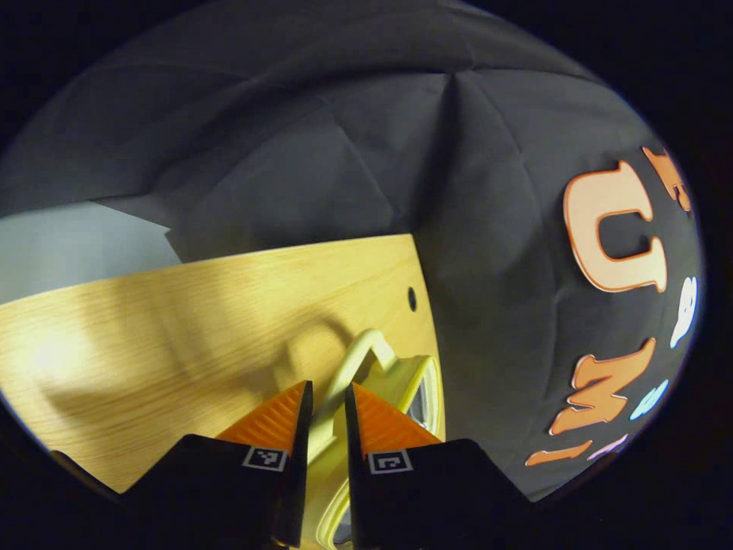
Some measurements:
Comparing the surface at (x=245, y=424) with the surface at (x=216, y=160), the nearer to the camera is the surface at (x=245, y=424).
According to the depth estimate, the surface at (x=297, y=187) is 518 millimeters from the camera.
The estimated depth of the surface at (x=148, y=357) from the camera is 90 millimeters.
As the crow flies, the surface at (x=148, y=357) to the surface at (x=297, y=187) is 516 millimeters.
